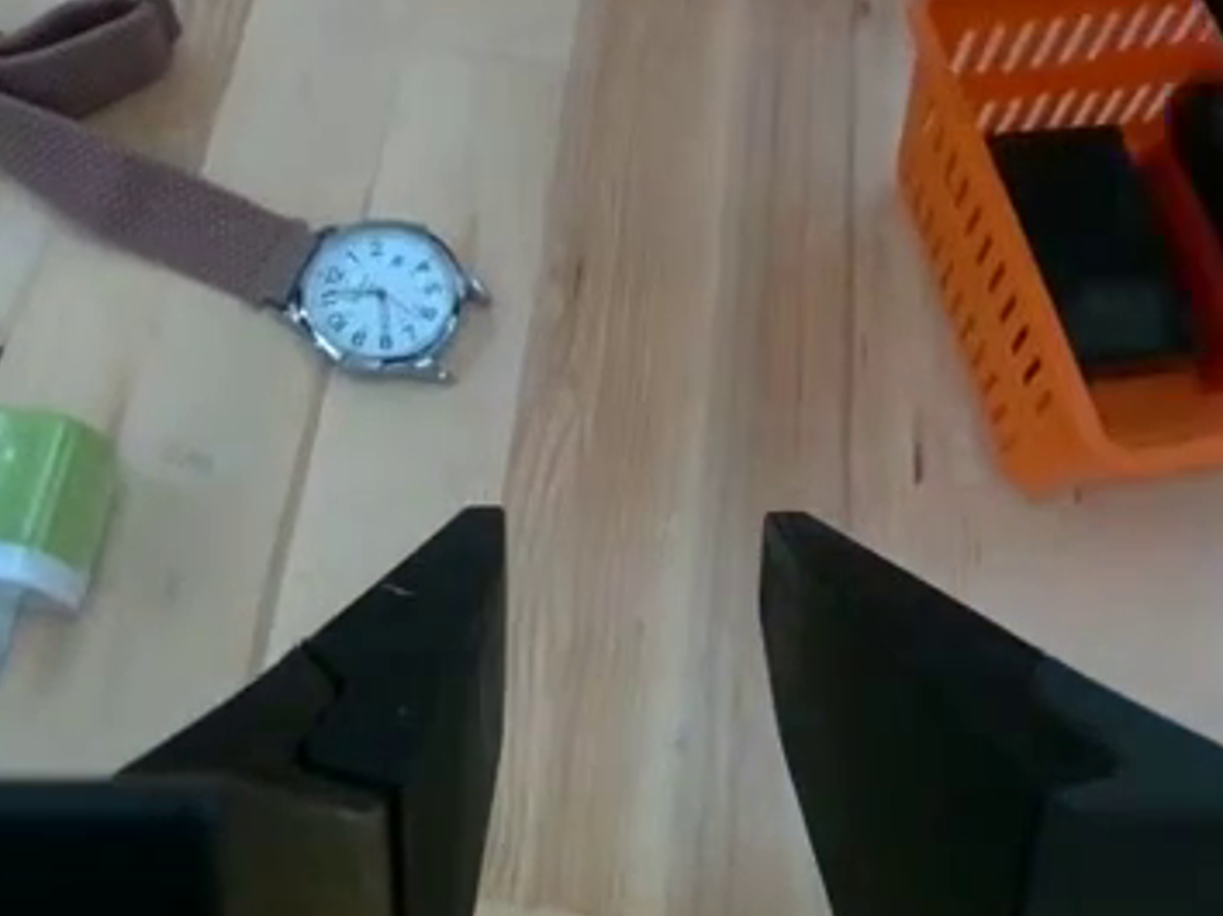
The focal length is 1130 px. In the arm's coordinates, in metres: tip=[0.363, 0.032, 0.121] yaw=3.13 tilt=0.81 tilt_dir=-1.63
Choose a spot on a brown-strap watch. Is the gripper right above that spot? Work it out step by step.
Brown-strap watch: pixel (371, 288)
Where the gripper would land: (549, 744)
Gap right in the picture ≈ -0.042 m
Gap up in the picture ≈ 0.101 m
Picture right, in the arm's axes = (cos(yaw), sin(yaw)) = (cos(3.13), sin(3.13)) = (-1.000, 0.012)
Picture up, in the arm's axes = (-sin(yaw), cos(yaw)) = (-0.012, -1.000)
Move = gap right × picture right + gap up × picture up = -0.042 × (-1.000, 0.012) + 0.101 × (-0.012, -1.000) = (0.041, -0.102) m
New position = tip + move = (0.363, 0.032) + (0.041, -0.102) = (0.404, -0.070) m
Length of the move = √(0.041² + (-0.102)²) = 0.110 m
Lined up (within 0.02 m)? 0.110 ≥ 0.02, so no
